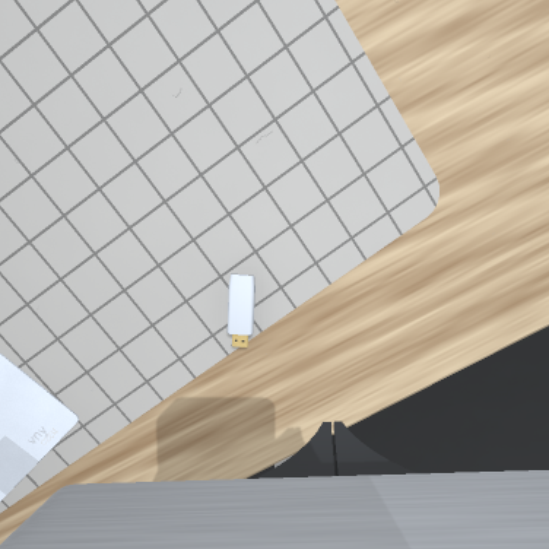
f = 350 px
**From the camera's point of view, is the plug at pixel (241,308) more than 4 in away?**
Yes

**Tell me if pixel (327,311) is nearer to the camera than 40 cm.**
Yes

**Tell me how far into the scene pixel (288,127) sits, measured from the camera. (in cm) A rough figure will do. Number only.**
18

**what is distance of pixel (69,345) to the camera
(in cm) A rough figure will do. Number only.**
19

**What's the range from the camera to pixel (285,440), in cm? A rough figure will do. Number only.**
18

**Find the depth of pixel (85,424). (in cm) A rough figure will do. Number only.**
19

